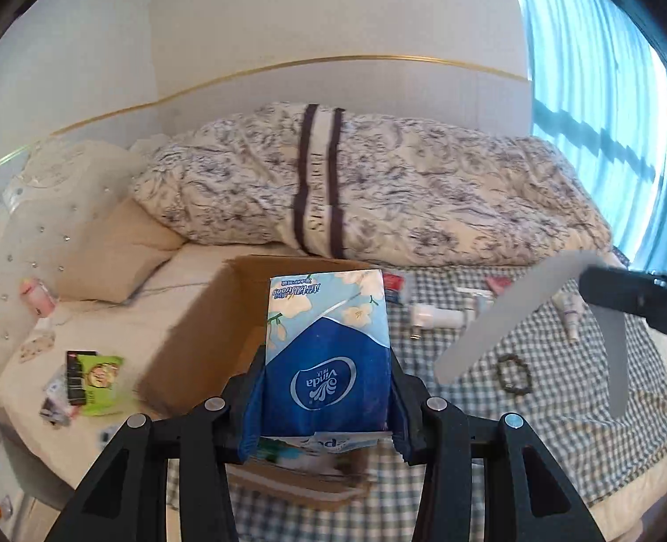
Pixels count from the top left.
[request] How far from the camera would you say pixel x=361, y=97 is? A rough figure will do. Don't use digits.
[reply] One hundred eleven centimetres
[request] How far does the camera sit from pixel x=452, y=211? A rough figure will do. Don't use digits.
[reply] Sixty-three centimetres
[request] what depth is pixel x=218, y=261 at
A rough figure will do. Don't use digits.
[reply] Sixty-nine centimetres
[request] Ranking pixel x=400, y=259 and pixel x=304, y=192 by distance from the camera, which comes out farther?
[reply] Pixel x=304, y=192
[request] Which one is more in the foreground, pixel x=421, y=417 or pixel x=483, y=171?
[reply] Pixel x=421, y=417
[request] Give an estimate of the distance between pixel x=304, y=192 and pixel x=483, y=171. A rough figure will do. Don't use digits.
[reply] Fifty-six centimetres
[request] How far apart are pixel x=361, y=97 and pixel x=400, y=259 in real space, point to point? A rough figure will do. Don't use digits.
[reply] Ninety-six centimetres
